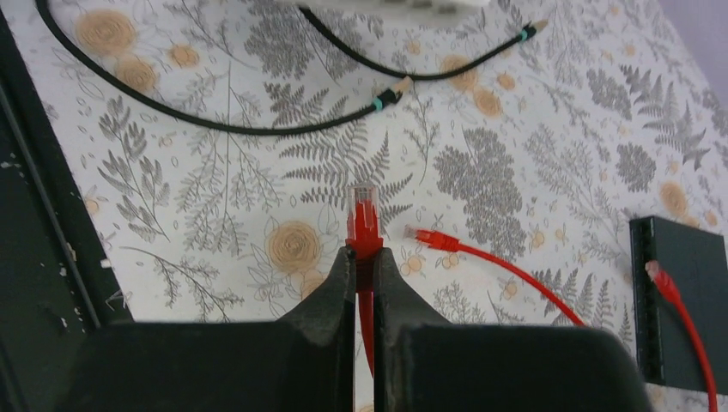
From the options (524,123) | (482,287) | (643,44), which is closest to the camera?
(482,287)

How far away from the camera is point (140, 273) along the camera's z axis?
0.246 meters

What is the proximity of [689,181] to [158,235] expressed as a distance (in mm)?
557

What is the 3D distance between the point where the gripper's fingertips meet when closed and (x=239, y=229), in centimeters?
15.4

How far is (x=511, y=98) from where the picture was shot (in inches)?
15.00

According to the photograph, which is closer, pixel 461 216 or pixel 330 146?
pixel 330 146

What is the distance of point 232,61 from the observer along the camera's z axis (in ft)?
0.991

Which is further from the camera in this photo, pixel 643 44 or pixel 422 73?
pixel 643 44

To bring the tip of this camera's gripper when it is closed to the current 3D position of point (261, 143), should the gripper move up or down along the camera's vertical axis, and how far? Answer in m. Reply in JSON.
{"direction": "up", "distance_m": 0.071}

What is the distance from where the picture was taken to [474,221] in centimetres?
33.2

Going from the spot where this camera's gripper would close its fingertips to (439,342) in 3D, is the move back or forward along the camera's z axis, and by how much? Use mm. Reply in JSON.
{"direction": "back", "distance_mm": 116}

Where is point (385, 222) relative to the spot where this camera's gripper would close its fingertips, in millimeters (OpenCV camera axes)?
(15, -8, 158)

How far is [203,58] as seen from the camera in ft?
0.969

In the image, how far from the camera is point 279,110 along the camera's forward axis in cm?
30.4

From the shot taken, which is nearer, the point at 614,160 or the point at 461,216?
the point at 461,216

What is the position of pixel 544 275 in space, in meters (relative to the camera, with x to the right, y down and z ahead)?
(0.163, 0.060, 0.341)

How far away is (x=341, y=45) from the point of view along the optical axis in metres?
0.330

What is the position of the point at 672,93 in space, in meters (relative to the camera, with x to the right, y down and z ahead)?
(0.386, -0.147, 0.464)

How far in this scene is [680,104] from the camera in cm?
46.3

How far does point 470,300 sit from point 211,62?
289mm

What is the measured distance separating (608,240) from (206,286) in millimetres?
376

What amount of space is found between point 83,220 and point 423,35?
32.8 cm

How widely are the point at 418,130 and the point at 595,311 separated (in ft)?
0.784

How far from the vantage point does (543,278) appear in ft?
1.115

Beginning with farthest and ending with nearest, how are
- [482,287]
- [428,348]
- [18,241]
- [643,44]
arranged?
[643,44], [482,287], [18,241], [428,348]

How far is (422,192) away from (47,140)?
0.913 feet

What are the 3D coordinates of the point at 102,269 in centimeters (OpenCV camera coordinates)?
(-17.4, 3.9, 24.1)
